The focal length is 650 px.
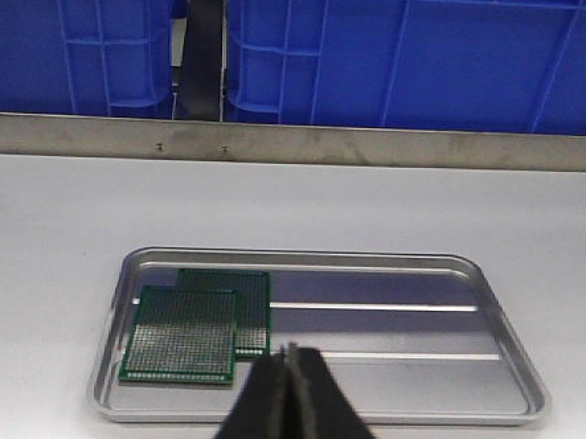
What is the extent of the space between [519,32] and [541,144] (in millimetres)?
113

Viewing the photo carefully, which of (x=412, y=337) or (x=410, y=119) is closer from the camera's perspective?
(x=412, y=337)

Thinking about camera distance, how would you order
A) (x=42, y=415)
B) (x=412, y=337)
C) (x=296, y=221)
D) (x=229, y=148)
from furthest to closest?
(x=229, y=148) > (x=296, y=221) > (x=412, y=337) > (x=42, y=415)

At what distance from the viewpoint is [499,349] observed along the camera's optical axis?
38.5cm

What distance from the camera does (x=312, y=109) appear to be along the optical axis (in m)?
0.569

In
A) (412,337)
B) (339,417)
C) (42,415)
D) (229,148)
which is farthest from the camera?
(229,148)

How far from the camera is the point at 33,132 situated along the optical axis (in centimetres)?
55.2

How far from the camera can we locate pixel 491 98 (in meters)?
0.575

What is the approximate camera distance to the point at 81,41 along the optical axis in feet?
1.679

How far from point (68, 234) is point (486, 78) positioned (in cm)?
36.3

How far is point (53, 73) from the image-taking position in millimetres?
531

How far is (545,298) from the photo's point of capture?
0.439m

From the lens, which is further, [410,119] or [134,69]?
[410,119]

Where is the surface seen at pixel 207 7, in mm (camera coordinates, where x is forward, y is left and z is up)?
(770, 101, 250)

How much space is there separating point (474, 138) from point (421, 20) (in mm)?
124

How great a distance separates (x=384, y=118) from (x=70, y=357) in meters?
0.343

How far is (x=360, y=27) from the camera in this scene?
523 mm

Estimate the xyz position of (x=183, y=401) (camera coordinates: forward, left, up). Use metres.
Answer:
(0.331, 0.056, -0.093)

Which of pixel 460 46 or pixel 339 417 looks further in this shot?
pixel 460 46

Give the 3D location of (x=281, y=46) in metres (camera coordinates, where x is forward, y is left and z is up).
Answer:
(0.531, 0.010, 0.140)

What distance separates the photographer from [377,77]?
554 mm

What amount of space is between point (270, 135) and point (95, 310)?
24.2cm

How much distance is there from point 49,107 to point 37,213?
118 millimetres
